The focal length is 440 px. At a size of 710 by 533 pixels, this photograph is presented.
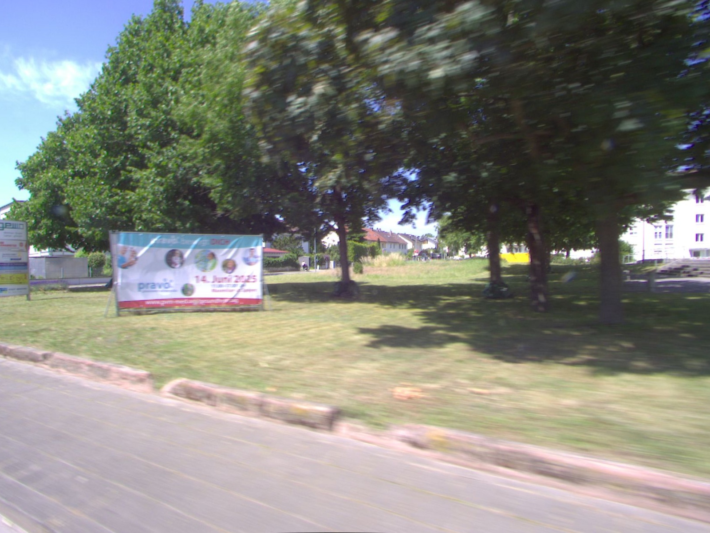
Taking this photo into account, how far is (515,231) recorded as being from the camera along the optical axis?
26.6 metres

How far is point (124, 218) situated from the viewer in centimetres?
1698

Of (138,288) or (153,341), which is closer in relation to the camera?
(153,341)

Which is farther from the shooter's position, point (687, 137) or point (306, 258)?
point (306, 258)

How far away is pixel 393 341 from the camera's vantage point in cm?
711

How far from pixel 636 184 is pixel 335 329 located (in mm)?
5297

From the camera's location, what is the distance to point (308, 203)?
47.6 feet

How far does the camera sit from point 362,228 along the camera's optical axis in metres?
18.0

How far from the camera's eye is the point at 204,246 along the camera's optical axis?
10.8 meters

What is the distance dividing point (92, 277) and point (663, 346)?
43431 mm

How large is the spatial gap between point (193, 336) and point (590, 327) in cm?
761

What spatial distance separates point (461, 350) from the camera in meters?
6.49

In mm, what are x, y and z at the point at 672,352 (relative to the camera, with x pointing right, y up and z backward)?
(4212, -1107, -6047)

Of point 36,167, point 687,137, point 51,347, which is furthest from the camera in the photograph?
point 36,167

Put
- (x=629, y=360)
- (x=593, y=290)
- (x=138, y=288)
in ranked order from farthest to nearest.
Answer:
(x=593, y=290)
(x=138, y=288)
(x=629, y=360)

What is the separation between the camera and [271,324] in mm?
8779

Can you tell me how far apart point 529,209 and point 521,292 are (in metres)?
6.97

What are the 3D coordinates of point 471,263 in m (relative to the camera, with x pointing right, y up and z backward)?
(10.93, 0.27, -42.08)

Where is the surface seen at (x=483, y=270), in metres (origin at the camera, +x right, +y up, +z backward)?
(11.09, -0.34, -38.70)

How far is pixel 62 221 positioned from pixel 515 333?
21.6m

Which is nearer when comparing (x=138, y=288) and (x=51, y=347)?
(x=51, y=347)

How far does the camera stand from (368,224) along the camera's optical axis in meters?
17.7

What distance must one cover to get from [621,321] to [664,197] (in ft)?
15.8
